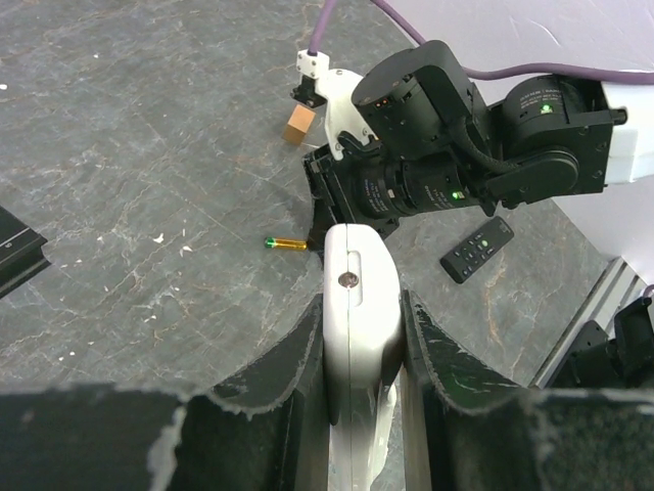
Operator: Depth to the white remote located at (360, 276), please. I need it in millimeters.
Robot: I'd estimate 114mm.
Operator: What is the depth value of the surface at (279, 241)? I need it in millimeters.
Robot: The depth is 459mm.
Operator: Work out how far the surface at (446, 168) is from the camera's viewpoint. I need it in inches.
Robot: Roughly 12.1in from the viewpoint.
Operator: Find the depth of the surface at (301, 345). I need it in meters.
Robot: About 0.098m.
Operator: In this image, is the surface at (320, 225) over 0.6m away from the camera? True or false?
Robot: False
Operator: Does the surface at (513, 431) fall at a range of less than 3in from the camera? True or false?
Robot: True
